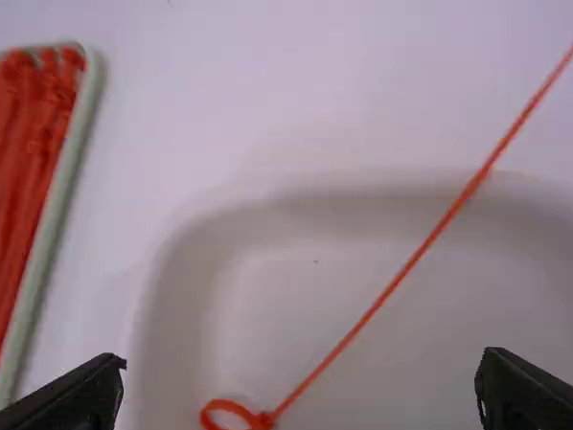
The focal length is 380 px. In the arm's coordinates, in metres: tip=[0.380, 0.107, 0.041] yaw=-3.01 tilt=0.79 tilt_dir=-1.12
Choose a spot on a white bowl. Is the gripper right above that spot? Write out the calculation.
White bowl: pixel (184, 249)
Going straight down, the gripper lands at: (356, 359)
Offset right in the image ≈ -0.072 m
Offset up in the image ≈ 0.049 m
Image right, in the arm's axes = (cos(yaw), sin(yaw)) = (cos(-3.01), sin(-3.01)) = (-0.991, -0.131)
Image up, in the arm's axes = (-sin(yaw), cos(yaw)) = (0.131, -0.991)
Move = offset right * image right + offset up * image up = -0.072 * (-0.991, -0.131) + 0.049 * (0.131, -0.991) = (0.078, -0.039) m
New position = tip + move = (0.380, 0.107) + (0.078, -0.039) = (0.458, 0.068) m
Length of the move = sqrt(0.078^2 + (-0.039)^2) = 0.087 m
Lined up (within 0.02 m)? 0.087 >= 0.02, so no
